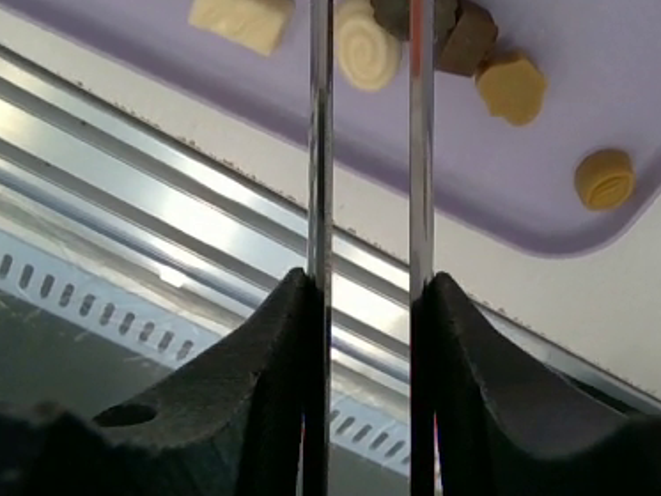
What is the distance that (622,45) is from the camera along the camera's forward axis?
249 millimetres

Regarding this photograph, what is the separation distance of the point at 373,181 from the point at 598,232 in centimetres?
10.0

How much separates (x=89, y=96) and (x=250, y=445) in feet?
0.847

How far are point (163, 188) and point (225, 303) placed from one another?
6.9 cm

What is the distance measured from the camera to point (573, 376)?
0.359 m

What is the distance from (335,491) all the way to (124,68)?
0.920ft

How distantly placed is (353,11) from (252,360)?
0.179 m

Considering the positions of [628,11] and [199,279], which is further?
[199,279]

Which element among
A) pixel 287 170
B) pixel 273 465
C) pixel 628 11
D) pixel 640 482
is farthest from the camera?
pixel 287 170

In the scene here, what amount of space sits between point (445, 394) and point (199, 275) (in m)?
0.256

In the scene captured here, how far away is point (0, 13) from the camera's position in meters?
0.282

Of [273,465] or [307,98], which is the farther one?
[307,98]

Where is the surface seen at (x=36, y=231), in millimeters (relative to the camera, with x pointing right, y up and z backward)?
(-141, 9, -344)

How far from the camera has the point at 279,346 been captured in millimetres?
106

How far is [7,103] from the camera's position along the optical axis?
0.306m

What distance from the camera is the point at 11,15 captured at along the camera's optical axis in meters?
0.268

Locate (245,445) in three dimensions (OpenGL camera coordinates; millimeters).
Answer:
(-8, -20, -72)

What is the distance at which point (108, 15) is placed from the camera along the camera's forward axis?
10.73 inches

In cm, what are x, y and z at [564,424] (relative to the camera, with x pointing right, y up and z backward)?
(2.6, -1.9, -7.5)

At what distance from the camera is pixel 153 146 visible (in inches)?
12.17

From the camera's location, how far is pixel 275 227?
32.6 centimetres

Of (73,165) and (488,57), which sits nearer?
(488,57)

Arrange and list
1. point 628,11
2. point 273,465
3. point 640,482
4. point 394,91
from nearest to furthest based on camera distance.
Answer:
point 640,482, point 273,465, point 628,11, point 394,91
